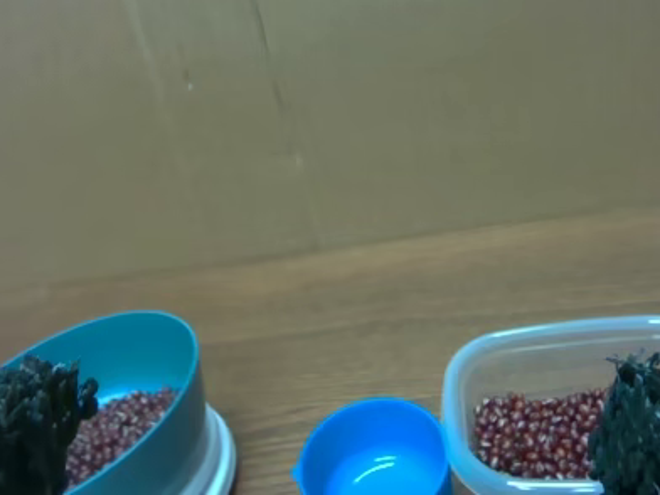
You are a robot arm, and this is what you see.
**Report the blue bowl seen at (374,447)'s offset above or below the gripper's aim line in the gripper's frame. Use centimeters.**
22.5 centimetres down

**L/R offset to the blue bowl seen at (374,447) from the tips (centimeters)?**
1.7 centimetres to the right

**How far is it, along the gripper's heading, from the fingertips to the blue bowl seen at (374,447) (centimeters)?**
17.9 centimetres

